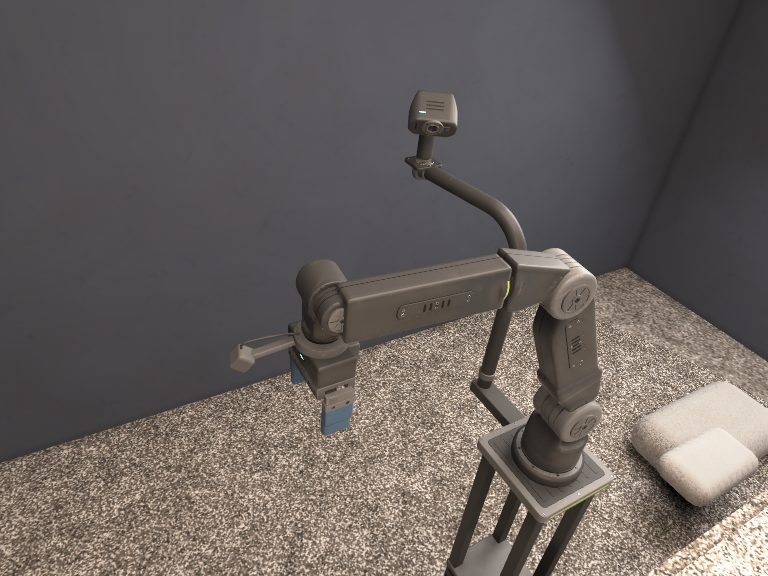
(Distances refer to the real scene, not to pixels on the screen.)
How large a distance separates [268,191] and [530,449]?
1.249 meters

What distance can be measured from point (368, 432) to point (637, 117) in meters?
1.947

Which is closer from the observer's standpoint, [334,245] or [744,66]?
[334,245]

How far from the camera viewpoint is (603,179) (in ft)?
9.145

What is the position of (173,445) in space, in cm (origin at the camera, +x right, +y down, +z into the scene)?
(-78.7, 58.9, 205.8)

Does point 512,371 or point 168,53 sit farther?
point 512,371

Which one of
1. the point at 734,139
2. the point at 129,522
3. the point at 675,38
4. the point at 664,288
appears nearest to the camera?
the point at 129,522

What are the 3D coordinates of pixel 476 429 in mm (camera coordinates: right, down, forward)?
(380, 581, 2261)

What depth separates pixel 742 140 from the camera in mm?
2670

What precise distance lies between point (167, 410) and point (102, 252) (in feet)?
2.535

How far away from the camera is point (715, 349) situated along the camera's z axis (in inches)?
111.90

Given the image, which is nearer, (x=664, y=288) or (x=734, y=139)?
(x=734, y=139)

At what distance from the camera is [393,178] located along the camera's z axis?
2.103m

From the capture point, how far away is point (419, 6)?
5.788ft

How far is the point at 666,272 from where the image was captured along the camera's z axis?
318.4 centimetres

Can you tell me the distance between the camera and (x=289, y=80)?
1686 millimetres

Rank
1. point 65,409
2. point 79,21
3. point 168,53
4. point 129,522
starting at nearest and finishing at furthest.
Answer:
point 79,21, point 168,53, point 129,522, point 65,409

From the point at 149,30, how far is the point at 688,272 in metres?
2.888

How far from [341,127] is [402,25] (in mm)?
375

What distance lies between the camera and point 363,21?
1.699m

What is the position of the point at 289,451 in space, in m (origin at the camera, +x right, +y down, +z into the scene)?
(-0.358, 0.620, 2.086)

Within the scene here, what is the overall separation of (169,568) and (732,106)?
3.092 metres

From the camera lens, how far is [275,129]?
5.747 ft
